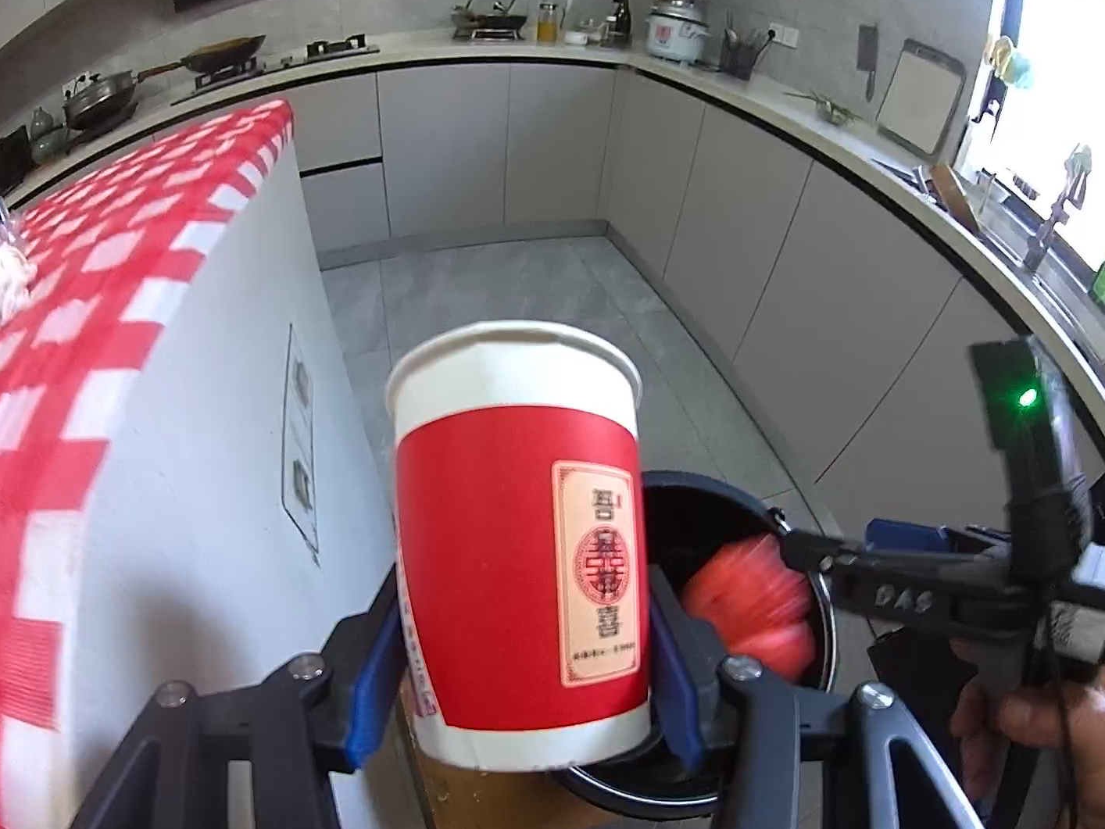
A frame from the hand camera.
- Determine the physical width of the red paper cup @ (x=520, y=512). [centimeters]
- About 5.2 cm.
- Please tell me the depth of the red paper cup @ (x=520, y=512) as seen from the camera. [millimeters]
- Close to 88 mm.
